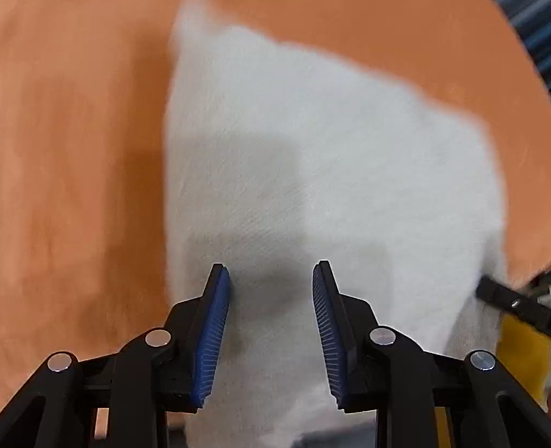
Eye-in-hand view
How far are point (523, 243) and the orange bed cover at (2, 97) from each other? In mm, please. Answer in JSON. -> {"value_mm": 566}
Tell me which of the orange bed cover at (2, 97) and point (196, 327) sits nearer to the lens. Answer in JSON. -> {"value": "point (196, 327)"}
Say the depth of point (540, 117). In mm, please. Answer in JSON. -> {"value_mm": 620}
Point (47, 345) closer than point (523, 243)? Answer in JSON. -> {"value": true}
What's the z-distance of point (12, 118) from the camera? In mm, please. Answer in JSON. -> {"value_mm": 143}
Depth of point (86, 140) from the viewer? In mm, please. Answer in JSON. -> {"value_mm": 163}
